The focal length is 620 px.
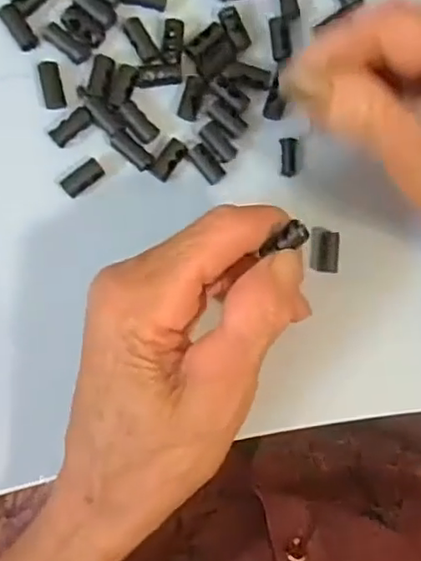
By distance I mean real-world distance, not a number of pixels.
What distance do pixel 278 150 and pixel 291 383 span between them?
0.103 meters

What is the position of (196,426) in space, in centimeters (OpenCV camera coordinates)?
(-0.4, 4.6, 19.8)

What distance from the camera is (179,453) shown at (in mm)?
199

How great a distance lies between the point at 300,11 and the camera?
0.276 metres

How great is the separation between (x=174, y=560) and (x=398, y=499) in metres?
0.151

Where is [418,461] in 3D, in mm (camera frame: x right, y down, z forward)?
(148, 128, 435)

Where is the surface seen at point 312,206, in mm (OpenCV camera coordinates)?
(46, -33, 274)

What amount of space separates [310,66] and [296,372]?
0.132m

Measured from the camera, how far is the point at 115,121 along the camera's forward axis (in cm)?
26.5

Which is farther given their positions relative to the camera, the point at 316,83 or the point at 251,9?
the point at 251,9

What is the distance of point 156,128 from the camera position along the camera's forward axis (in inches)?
10.58

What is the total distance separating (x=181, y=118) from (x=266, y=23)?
57mm

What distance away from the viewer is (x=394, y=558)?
32.5 centimetres

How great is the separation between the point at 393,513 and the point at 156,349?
0.265m

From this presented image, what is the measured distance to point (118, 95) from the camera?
0.866 ft

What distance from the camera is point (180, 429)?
19.7 centimetres

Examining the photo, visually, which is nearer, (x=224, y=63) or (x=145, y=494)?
(x=145, y=494)

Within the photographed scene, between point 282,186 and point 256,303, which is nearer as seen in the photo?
point 256,303

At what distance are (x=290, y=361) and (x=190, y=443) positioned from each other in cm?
8.8

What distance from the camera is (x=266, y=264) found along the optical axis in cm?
21.1

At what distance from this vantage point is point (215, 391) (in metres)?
0.197
